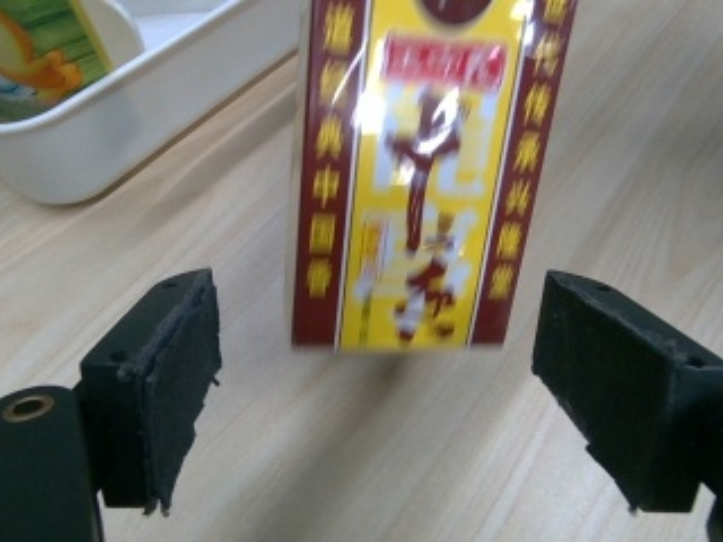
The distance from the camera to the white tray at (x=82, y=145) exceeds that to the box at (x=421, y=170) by 44 mm.
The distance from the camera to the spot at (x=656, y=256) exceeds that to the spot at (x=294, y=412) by 48 mm.
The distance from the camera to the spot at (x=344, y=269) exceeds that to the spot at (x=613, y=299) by 35 mm.
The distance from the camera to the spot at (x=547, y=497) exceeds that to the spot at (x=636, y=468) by 82 mm.
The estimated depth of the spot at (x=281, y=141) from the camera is 219 mm.
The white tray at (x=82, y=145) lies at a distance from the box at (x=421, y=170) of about 121 mm.
